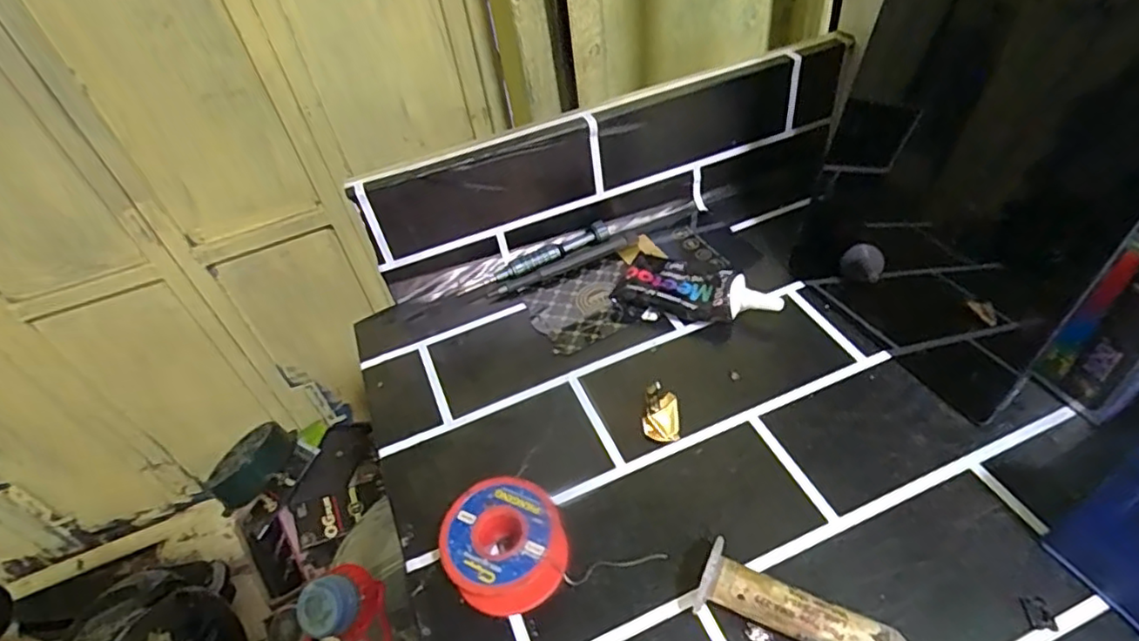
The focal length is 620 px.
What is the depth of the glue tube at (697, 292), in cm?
38.9
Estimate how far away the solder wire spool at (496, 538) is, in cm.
28.5
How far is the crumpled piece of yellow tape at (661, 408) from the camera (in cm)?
33.8
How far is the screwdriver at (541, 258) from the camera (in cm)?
42.9
